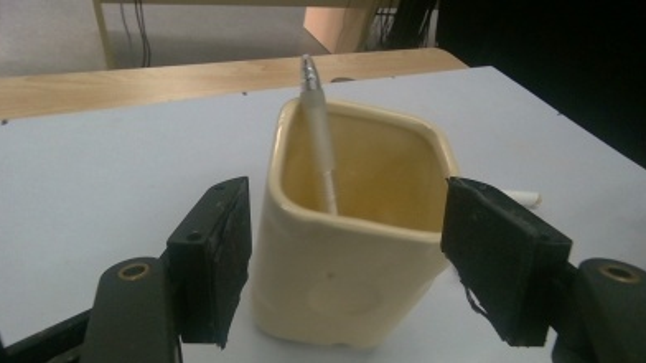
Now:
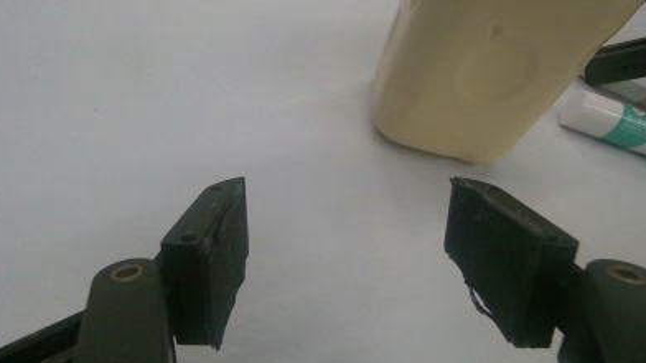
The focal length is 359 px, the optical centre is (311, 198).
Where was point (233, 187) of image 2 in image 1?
on the gripper
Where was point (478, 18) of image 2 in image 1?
[308, 268]
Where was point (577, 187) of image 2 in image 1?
[466, 351]
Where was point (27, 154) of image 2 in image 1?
out of view
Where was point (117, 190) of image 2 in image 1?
out of view
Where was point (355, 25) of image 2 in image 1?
[252, 171]
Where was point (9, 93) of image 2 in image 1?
out of view
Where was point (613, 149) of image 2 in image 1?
hidden
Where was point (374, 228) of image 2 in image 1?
out of view
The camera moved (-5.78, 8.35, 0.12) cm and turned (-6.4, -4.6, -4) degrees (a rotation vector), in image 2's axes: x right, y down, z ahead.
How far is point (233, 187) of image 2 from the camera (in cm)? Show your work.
Same point in image 1: it moves with the camera, so can't triangulate
Depth by eye ≈ 9.5 cm
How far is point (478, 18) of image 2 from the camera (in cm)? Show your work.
Same point in image 1: (308, 268)
Lens distortion: small
With the camera's turn undone = (308, 268) rotated by (6.4, 4.6, 4) degrees = (333, 228)
Parallax in y = 228 − 18 = 210 px
Pixels from centre = 228 − 198 = 30 px
Depth = (focal length × move down − pixels from centre × move ahead) / parallax = (359 × 8.35 − 30 × 0.12) / 210 = (2997.65 − 3.6) / 210 = 2994.05 / 210 = 14.3 cm
